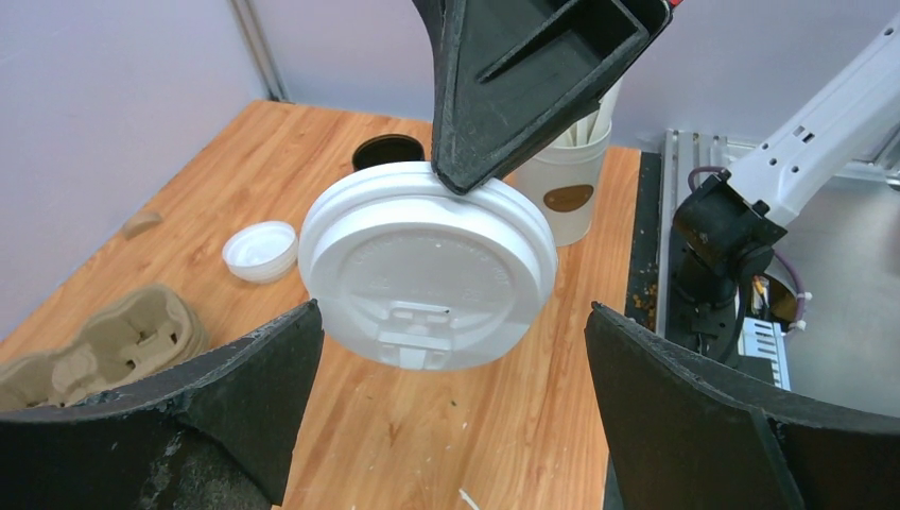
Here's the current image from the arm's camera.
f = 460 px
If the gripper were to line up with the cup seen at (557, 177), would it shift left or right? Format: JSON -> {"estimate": "right"}
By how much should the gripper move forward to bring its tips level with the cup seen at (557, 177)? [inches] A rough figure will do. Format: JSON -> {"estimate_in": 12}
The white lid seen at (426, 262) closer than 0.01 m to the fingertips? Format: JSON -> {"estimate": false}
